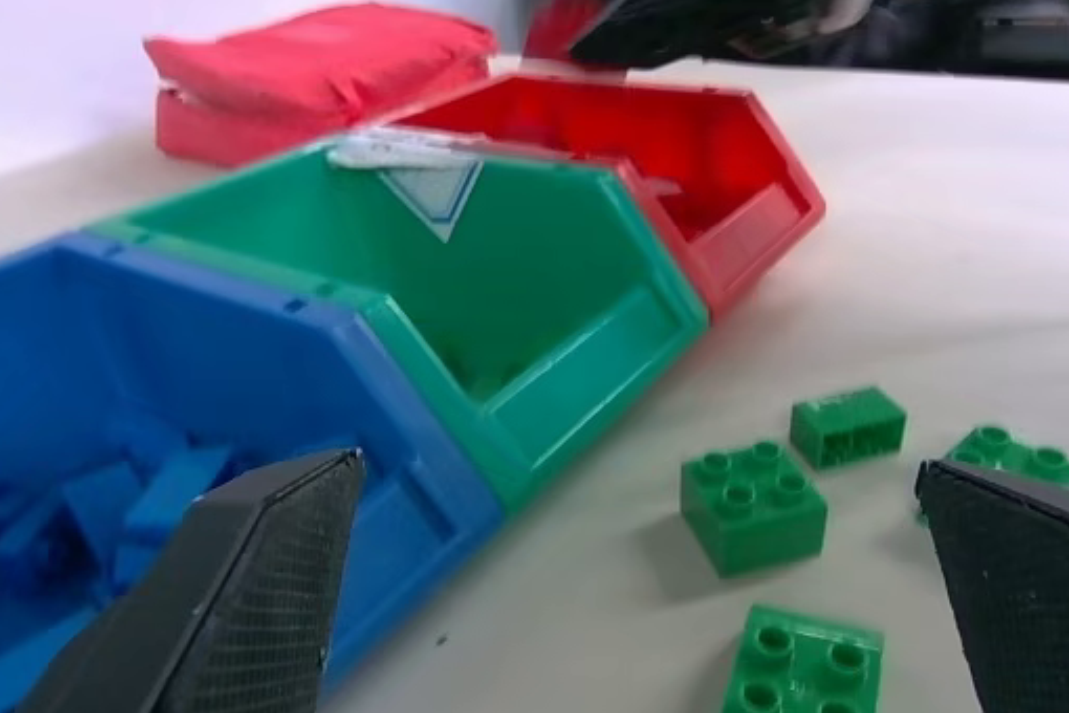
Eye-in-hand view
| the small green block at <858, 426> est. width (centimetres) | 2.1 |
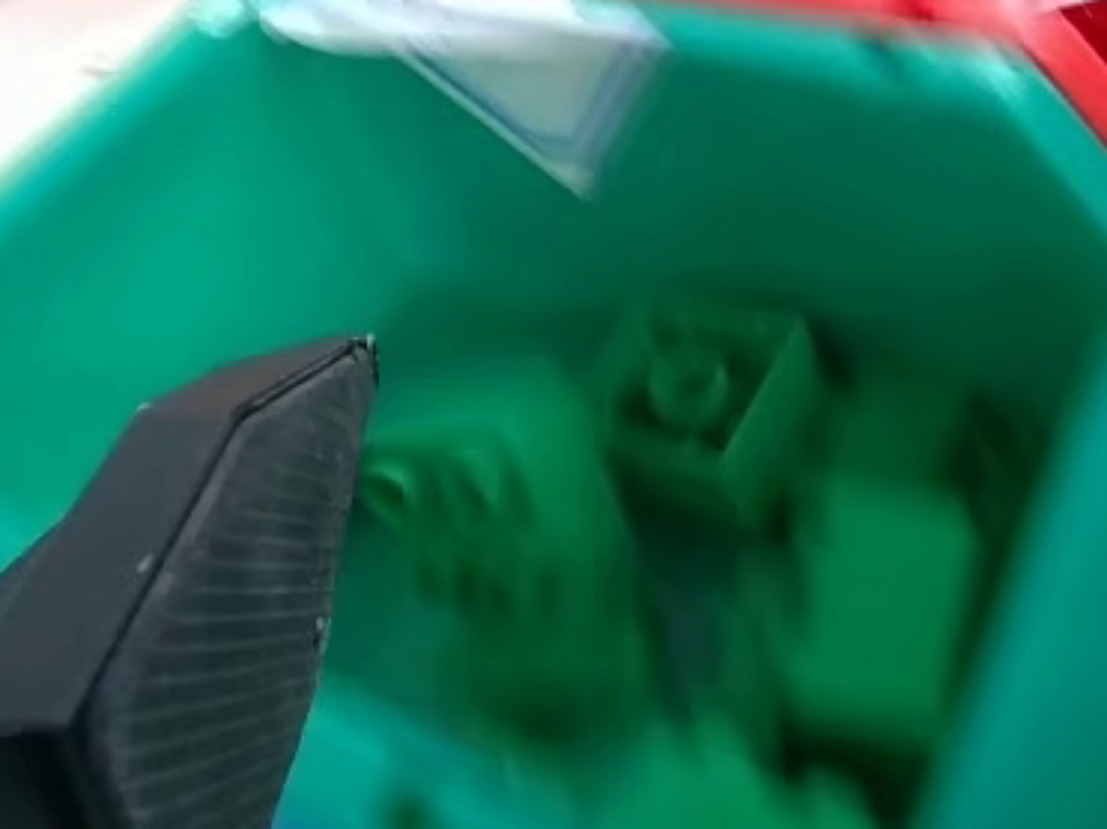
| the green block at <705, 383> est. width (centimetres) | 3.6 |
